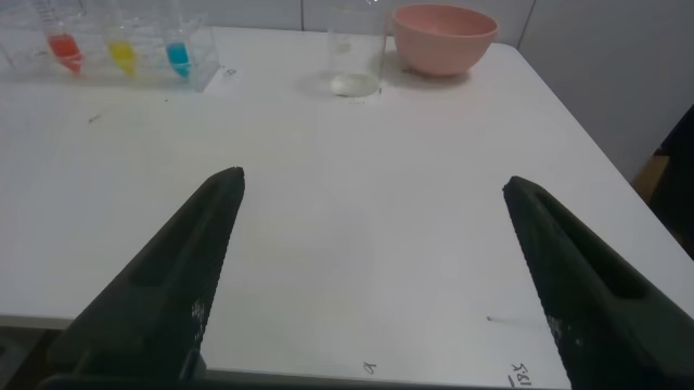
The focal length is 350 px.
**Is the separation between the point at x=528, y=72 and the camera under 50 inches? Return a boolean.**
true

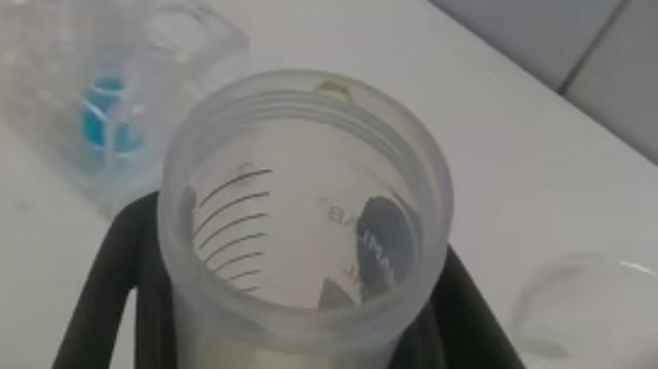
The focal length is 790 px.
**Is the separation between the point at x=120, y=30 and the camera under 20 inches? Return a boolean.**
true

